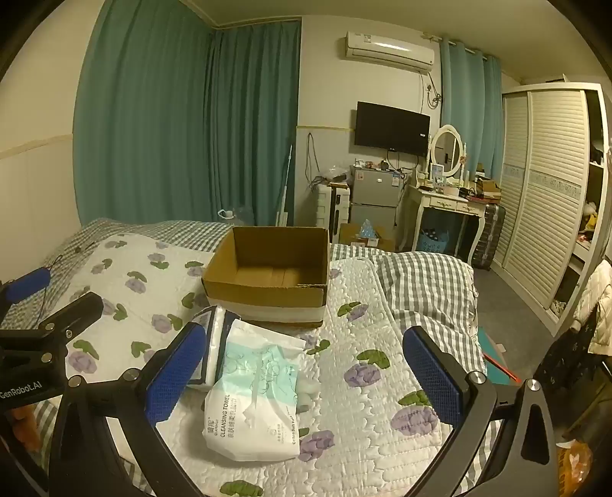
Query: How far is the point at (184, 84) from where the picture was taken?
Result: From where the picture was taken, the point at (184, 84) is about 1.41 metres away.
Query: How far is the point at (505, 285) from where the picture was taken?
Result: From where the picture was taken, the point at (505, 285) is about 1.72 metres away.
Query: How far is the point at (448, 103) from where the picture was taken?
Result: From where the picture was taken, the point at (448, 103) is about 1.64 metres away.
Query: How far is the point at (371, 99) from where the picture was taken?
Result: From where the picture was taken, the point at (371, 99) is about 1.79 metres away.
Query: How far is the point at (253, 170) from where the picture was taken?
Result: From where the picture was taken, the point at (253, 170) is about 2.25 metres away.
Query: How far is the point at (245, 132) from where the picture was taken?
Result: From where the picture was taken, the point at (245, 132) is about 2.07 metres away.
Query: Quick sanity check: the point at (348, 224) more than 0.91 metres out from the camera? (yes/no)
Result: yes
Query: what is distance between the point at (371, 99) and the point at (348, 224)
Result: The distance of the point at (371, 99) from the point at (348, 224) is about 1.24 metres.
